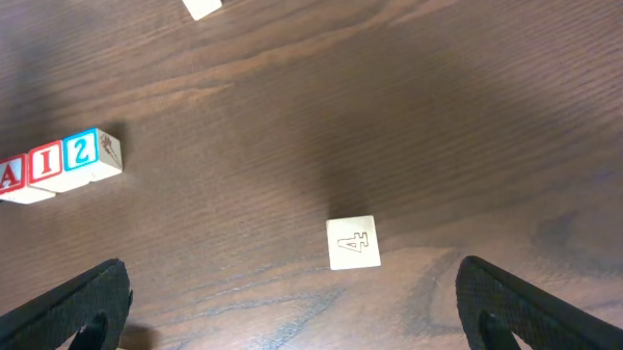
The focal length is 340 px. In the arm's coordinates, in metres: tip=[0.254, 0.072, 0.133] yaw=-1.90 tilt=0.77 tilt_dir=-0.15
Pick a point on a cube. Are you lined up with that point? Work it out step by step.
Cube: pixel (90, 147)
Spot straight below the gripper: (326, 280)
Gap right in the picture ~ -0.173 m
Gap up in the picture ~ 0.094 m
Picture right, in the arm's axes = (cos(yaw), sin(yaw)) = (cos(-1.90), sin(-1.90)) = (-0.323, -0.946)
Picture up, in the arm's axes = (-sin(yaw), cos(yaw)) = (0.946, -0.323)
Move = gap right * picture right + gap up * picture up = -0.173 * (-0.323, -0.946) + 0.094 * (0.946, -0.323) = (0.145, 0.133) m
New position = tip + move = (0.254, 0.072) + (0.145, 0.133) = (0.399, 0.205) m
Distance to move = sqrt(0.145**2 + 0.133**2) = 0.197 m
Lined up (within 0.02 m)? 0.197 >= 0.02, so no
